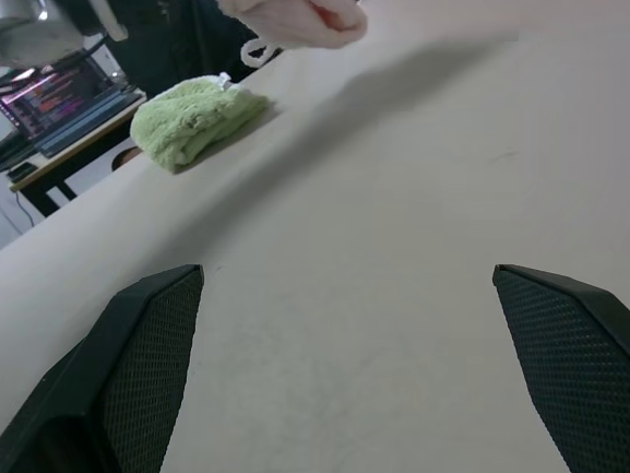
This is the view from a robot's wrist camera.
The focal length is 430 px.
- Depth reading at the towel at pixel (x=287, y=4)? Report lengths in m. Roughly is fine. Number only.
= 0.37
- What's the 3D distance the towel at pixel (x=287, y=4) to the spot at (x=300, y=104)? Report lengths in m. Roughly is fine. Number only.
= 0.14
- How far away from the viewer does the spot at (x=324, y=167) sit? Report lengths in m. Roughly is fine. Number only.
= 0.35
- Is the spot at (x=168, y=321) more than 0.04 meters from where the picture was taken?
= Yes
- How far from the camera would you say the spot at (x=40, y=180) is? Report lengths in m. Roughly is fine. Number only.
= 1.07
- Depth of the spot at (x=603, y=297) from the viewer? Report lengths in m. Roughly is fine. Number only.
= 0.08
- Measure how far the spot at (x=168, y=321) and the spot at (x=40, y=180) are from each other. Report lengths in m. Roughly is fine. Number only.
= 1.21
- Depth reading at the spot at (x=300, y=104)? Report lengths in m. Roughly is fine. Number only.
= 0.50
